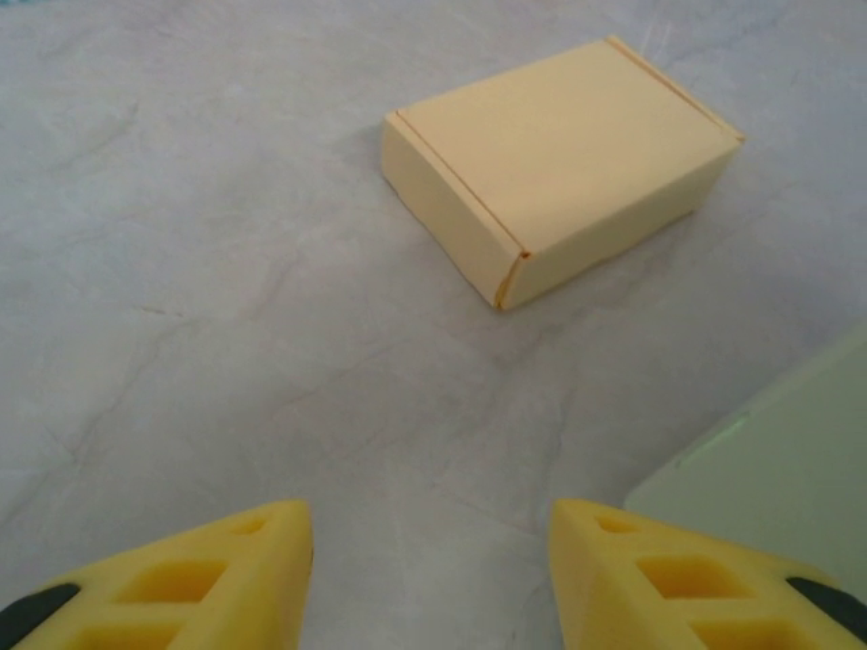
Can you tell me how I should move the hand, sideways, vertically and forward or back, to get to the box located at (546, 165)? (in inches) Round it.
Answer:
right by 2 inches / up by 1 inch / forward by 7 inches
